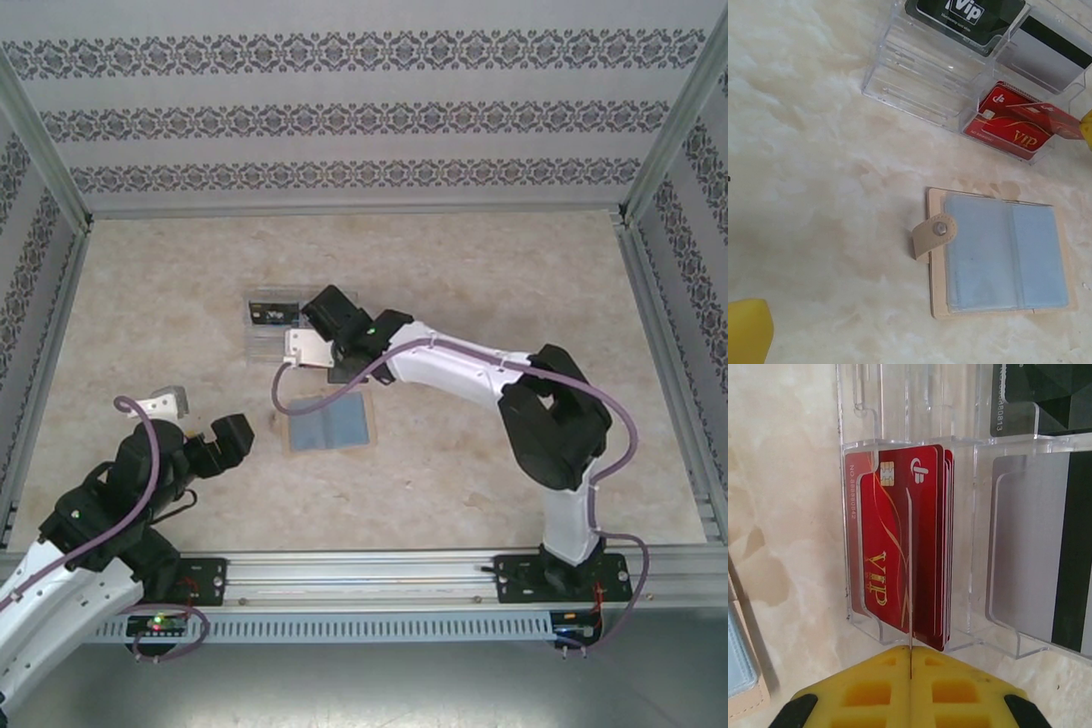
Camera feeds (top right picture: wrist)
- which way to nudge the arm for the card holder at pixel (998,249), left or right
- Right
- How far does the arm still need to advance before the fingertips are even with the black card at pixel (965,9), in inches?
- 9.6 inches
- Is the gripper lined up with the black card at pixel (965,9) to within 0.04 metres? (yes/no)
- No
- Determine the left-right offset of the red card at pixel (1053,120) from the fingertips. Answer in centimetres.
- 11.2 centimetres to the right
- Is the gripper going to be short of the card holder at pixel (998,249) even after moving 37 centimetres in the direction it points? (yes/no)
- No
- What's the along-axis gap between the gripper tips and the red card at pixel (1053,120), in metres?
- 0.248 metres
